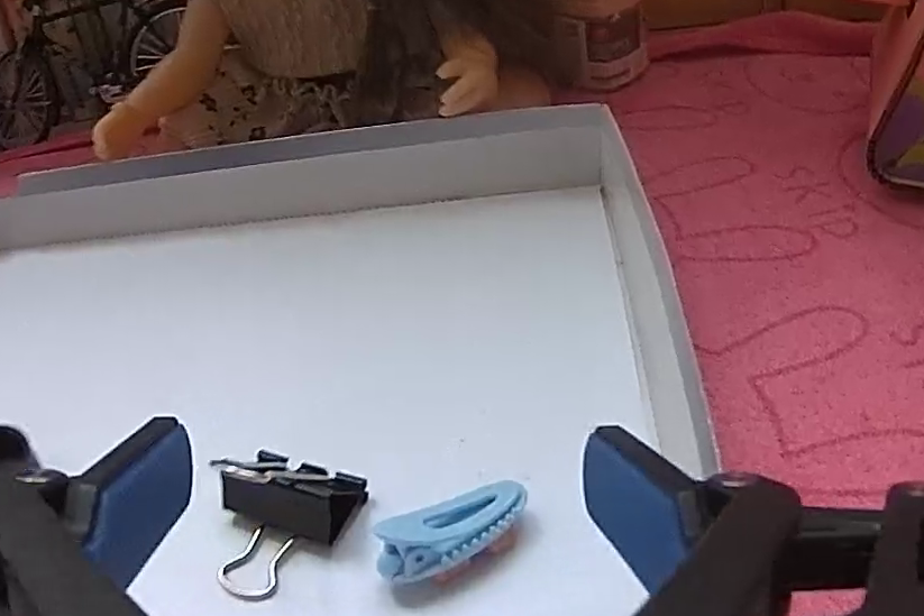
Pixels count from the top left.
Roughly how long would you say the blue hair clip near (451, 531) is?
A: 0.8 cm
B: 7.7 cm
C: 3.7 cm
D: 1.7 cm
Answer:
C
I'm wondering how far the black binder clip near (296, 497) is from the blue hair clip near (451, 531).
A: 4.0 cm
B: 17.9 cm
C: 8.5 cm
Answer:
A
